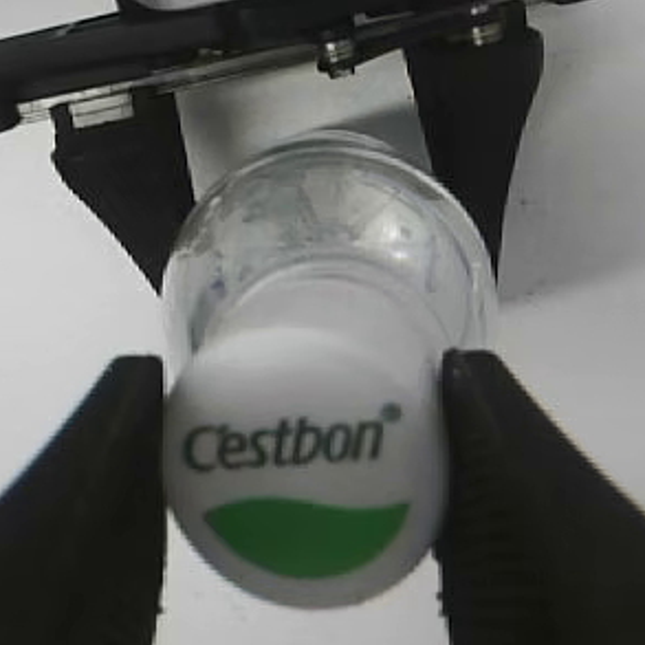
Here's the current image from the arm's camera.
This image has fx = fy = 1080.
- Say how far the bottle near (x=324, y=274) is from the white cap near (x=304, y=465).
- 2.3 centimetres
- how wide the white cap is?
- 2.8 centimetres
